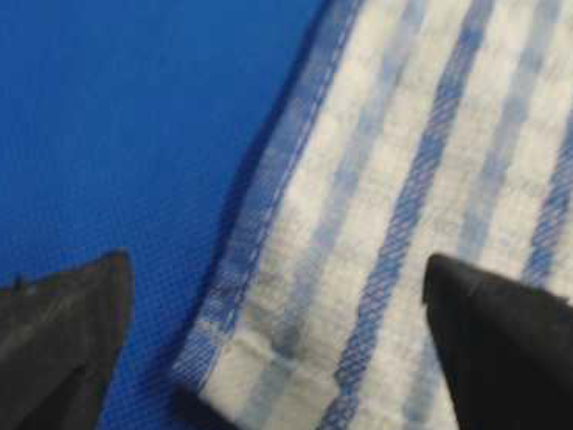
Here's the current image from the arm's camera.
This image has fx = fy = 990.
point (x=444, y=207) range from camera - 19.4 centimetres.
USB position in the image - Not in frame.
